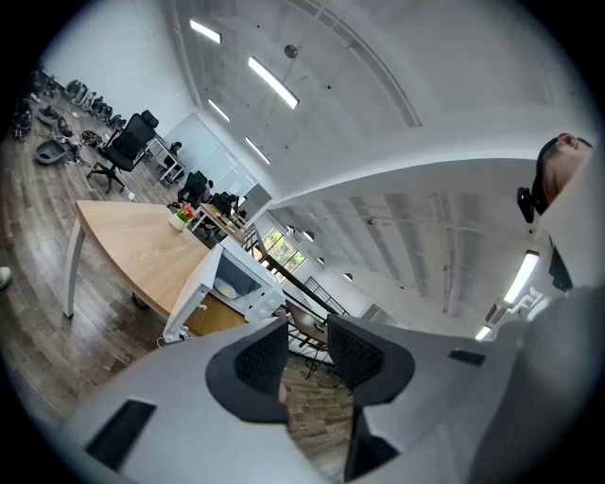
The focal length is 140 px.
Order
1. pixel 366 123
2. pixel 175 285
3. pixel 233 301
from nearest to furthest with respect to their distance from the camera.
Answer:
1. pixel 175 285
2. pixel 233 301
3. pixel 366 123

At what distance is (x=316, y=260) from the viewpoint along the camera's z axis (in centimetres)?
762.7

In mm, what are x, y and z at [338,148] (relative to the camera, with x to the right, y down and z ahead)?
(826, -2373, 3093)

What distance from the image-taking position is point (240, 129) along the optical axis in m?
4.832

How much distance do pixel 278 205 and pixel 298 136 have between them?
2.500 metres

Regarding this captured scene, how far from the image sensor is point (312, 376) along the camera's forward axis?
194.9 cm

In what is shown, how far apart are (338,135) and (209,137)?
5.107 meters

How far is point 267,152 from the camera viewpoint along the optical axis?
5413 millimetres

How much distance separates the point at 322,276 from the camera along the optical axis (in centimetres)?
760.4

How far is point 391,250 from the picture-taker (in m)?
4.575

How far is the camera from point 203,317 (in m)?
0.522

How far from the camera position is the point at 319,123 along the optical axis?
2.791 meters

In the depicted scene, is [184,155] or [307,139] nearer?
[307,139]

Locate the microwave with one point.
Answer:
(249, 275)

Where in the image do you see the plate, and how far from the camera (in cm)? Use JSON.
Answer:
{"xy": [226, 284], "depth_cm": 78.7}

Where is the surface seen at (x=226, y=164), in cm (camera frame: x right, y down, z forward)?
(-317.7, -322.1, 488.5)

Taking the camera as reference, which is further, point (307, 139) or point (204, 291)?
point (307, 139)

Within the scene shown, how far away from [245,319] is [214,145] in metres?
6.605

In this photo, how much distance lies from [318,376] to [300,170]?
6108 millimetres
